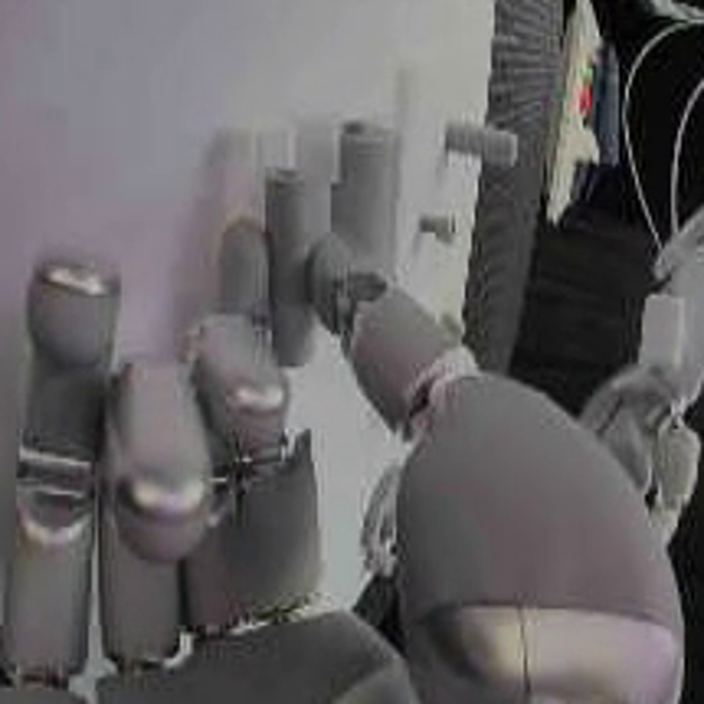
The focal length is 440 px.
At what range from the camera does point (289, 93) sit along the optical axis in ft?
0.478

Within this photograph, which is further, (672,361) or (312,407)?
(672,361)

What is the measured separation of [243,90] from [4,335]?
9.2cm

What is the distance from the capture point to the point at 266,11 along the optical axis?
0.127 metres

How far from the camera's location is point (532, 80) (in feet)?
1.475

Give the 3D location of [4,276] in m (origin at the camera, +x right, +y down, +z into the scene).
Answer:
(-0.080, -0.014, 0.081)

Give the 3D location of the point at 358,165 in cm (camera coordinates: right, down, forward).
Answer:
(0.3, -5.2, 14.8)

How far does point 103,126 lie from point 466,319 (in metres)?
0.370

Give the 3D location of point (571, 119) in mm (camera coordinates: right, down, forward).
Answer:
(696, -583, 1221)

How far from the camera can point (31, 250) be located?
8.5 cm

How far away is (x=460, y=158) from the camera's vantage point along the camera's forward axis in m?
0.297

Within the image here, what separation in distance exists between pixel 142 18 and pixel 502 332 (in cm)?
58.3

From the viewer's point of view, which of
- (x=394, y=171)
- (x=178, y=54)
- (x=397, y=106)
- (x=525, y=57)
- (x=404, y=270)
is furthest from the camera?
(x=525, y=57)

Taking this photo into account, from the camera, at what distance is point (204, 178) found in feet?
0.409

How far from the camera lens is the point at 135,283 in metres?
0.113

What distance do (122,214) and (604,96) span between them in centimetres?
173.9

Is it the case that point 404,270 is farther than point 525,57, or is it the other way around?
point 525,57

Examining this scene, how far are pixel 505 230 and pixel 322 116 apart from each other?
37.3 centimetres

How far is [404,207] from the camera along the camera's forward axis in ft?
0.746

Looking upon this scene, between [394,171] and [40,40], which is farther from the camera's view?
[394,171]

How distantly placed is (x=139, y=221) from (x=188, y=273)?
0.075 ft

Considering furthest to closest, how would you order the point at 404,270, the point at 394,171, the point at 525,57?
the point at 525,57, the point at 404,270, the point at 394,171

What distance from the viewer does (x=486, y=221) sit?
39.8cm
